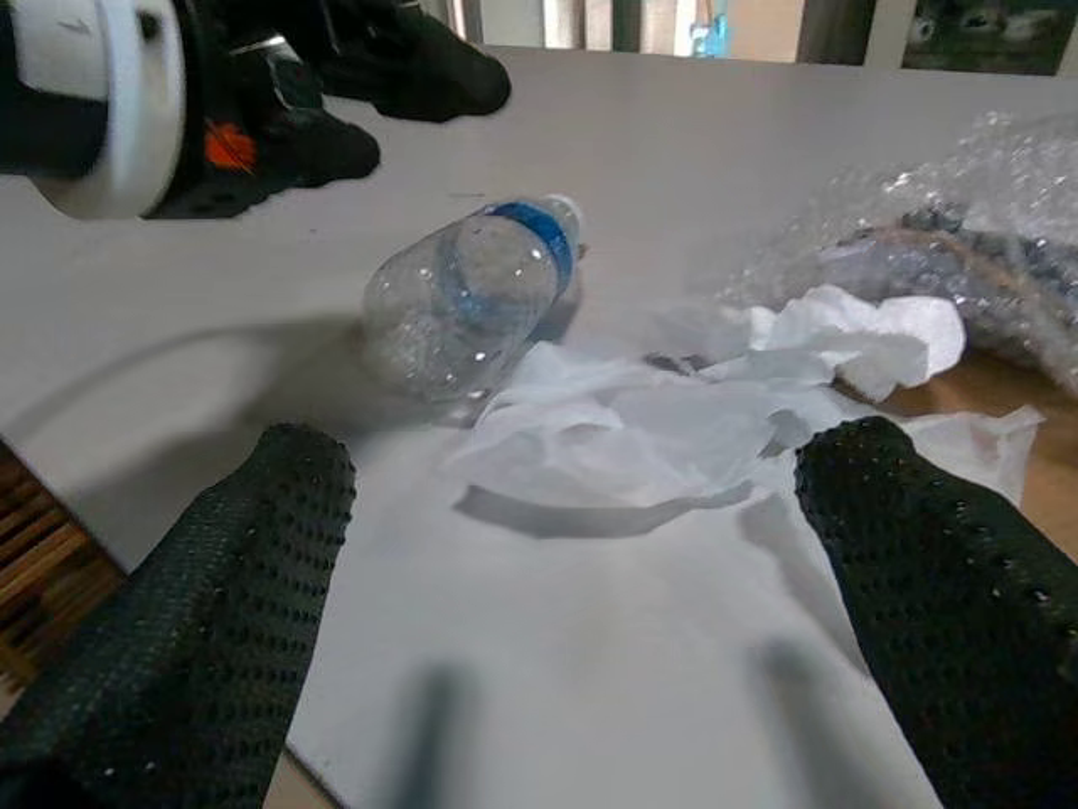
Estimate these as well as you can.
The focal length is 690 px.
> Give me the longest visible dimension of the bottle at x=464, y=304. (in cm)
9.3 cm.
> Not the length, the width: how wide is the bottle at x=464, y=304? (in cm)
5.4 cm.
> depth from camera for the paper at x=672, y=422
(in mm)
204 mm.
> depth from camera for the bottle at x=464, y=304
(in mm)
237 mm.
